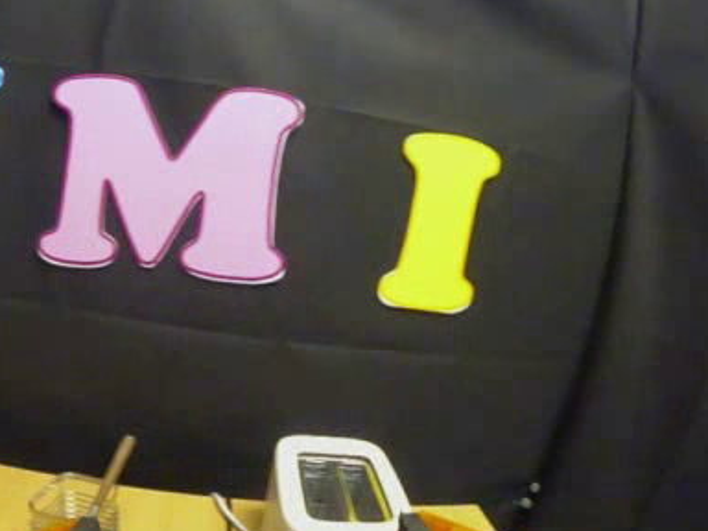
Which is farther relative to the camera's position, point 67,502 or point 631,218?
point 631,218

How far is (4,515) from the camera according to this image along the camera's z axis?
0.597 m

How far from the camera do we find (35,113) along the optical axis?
2.585ft

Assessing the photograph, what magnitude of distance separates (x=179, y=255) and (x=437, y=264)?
1.354 feet

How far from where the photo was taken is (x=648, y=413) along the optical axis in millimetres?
943

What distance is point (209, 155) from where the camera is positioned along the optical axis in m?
0.861

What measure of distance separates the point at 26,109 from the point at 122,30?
0.681 ft

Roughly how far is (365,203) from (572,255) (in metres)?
0.403

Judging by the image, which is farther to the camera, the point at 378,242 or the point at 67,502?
the point at 378,242

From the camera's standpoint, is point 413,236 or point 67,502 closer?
point 67,502

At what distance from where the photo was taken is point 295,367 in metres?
0.929

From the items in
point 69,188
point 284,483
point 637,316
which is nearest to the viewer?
point 284,483

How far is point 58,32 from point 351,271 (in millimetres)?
641

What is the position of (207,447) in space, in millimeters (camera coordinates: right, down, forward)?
(-231, 339, 908)

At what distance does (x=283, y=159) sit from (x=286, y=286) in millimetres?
222

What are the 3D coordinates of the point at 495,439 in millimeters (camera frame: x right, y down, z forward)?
(271, 362, 1043)

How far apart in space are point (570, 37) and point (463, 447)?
2.868ft

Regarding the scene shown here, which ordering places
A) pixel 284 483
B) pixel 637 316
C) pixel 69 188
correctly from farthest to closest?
pixel 637 316, pixel 69 188, pixel 284 483

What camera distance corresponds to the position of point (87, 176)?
2.686ft

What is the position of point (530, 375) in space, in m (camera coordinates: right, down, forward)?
(0.327, 0.224, 1.041)

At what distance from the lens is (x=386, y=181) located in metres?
0.931

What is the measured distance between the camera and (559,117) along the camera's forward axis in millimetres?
999

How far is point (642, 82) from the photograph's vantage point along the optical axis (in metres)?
1.057
